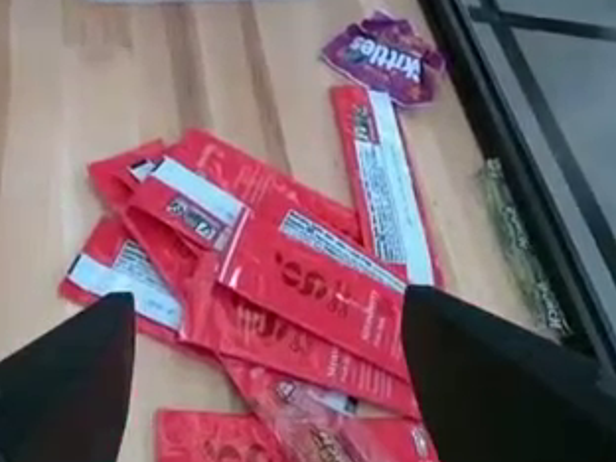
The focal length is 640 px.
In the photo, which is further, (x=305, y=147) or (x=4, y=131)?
(x=305, y=147)

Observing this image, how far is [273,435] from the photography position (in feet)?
0.958

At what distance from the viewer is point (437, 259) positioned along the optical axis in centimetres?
38.3

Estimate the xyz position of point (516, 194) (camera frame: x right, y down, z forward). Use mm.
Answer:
(128, -23, 422)

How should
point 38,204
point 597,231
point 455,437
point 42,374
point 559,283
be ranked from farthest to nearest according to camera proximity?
point 597,231 > point 559,283 > point 38,204 > point 455,437 > point 42,374

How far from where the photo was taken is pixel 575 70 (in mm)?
2237

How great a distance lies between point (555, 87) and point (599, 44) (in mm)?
384

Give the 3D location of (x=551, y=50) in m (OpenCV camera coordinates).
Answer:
(0.806, -0.608, 2.261)

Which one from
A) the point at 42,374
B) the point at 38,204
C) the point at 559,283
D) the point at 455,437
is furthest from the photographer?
the point at 559,283

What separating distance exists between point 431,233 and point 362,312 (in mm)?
84

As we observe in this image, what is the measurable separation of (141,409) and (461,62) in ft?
1.094

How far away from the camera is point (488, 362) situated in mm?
85

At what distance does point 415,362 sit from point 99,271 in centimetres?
22.8

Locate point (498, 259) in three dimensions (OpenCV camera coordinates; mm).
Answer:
(112, 17, 402)

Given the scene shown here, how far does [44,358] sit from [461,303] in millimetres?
62

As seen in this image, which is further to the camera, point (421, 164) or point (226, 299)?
point (421, 164)

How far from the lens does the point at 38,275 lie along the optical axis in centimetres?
29.0

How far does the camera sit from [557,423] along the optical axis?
7.2 centimetres

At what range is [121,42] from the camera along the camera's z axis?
386mm

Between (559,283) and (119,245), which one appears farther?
(559,283)

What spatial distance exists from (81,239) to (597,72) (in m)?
2.299

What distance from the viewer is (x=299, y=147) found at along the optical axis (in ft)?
1.291

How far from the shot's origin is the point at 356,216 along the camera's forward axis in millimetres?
377
